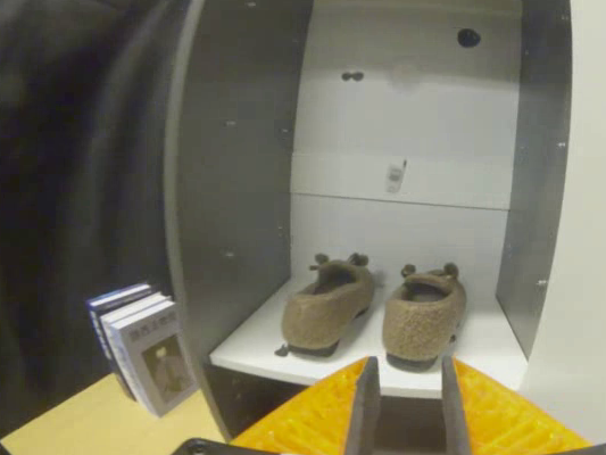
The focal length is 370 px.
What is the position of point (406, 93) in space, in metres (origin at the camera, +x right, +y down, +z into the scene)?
(0.140, -0.224, 0.494)

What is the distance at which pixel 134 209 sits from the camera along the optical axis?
0.814m

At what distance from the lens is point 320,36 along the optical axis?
51.8 centimetres

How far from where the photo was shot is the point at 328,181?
559 mm

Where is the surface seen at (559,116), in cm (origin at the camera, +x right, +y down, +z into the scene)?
(23.4, -12.3, 27.5)

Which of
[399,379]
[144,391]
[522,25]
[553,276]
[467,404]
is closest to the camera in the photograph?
[467,404]

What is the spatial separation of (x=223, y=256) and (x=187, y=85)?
20.8 cm

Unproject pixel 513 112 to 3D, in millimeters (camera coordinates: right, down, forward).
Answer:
(289, -193, 444)

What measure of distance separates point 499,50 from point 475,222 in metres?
0.303

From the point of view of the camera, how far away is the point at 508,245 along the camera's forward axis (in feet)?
1.473

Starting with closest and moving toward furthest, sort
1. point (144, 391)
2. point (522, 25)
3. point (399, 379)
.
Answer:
1. point (399, 379)
2. point (522, 25)
3. point (144, 391)

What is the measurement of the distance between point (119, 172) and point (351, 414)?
0.825 m

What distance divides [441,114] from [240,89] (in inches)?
11.20

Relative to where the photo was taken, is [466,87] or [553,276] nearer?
[553,276]

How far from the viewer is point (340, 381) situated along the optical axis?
12.7cm

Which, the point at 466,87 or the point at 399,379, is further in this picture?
the point at 466,87

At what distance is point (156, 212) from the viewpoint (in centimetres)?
81.7

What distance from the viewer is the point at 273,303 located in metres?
0.515

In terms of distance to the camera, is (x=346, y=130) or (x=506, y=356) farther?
(x=346, y=130)

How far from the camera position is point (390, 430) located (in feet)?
1.520

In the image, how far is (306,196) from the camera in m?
0.575

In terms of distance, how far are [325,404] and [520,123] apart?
48.0 cm

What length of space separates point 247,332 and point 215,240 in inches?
5.17
